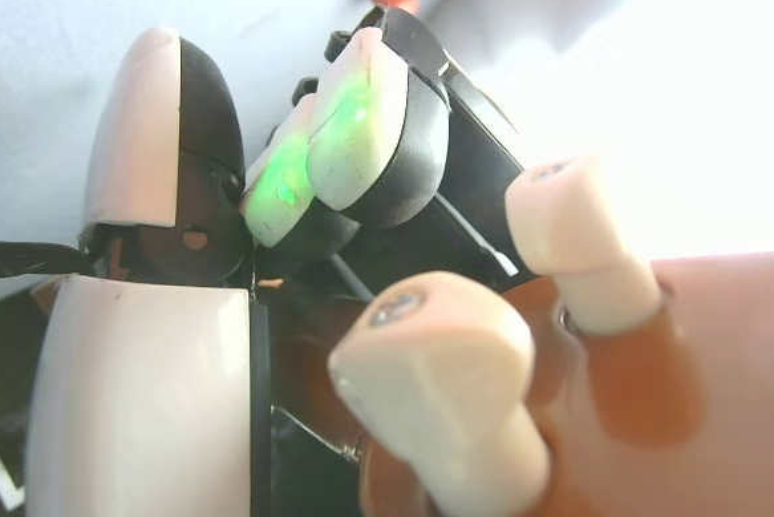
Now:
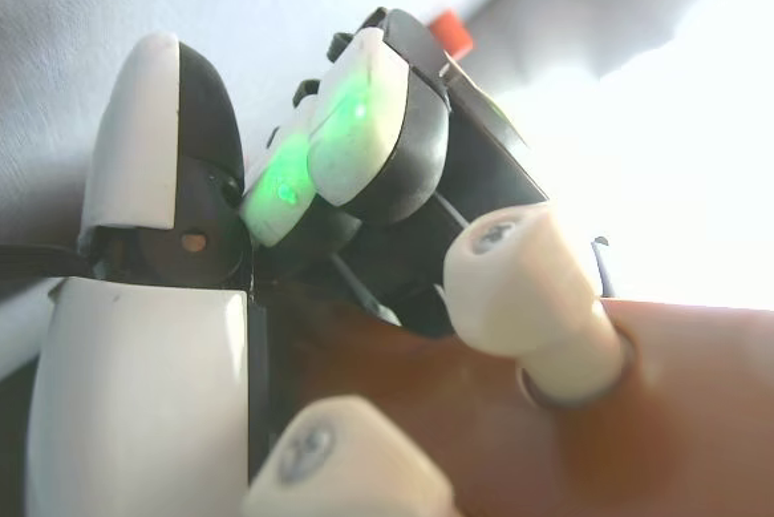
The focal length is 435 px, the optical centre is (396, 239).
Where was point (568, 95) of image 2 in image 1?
[532, 73]
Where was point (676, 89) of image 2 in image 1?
[633, 61]
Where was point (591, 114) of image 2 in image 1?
[554, 94]
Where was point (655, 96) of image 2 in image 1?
[613, 70]
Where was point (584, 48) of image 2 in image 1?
[543, 21]
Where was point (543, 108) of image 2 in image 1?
[510, 89]
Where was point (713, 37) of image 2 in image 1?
[664, 0]
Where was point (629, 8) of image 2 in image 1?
out of view
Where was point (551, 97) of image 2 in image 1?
[516, 77]
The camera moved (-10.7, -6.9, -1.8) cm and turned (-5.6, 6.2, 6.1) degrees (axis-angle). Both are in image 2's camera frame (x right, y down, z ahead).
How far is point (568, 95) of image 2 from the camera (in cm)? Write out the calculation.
In image 1: (532, 73)
Lens distortion: small
Corrected for the turn = (532, 73) rotated by (5.6, -6.2, -6.1) degrees = (466, 16)
Shift in x = 466 - 568 = -102 px
Pixels from centre = 466 - 396 = 70 px
Depth = (focal length × move right - pixels from centre × move ahead) / shift = (435 × (-10.7) - 70 × (-1.8)) / (-102) = (-4654.5 - (-126)) / (-102) = -4528.5 / (-102) = 44.4 cm
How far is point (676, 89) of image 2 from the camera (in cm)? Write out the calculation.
In image 1: (633, 61)
Lens distortion: small
Corrected for the turn = (633, 61) rotated by (5.6, -6.2, -6.1) degrees = (563, -3)
Shift in x = 563 - 676 = -113 px
Pixels from centre = 563 - 396 = 167 px
Depth = (focal length × move right - pixels from centre × move ahead) / shift = (435 × (-10.7) - 167 × (-1.8)) / (-113) = (-4654.5 - (-300.6)) / (-113) = -4353.9 / (-113) = 38.5 cm
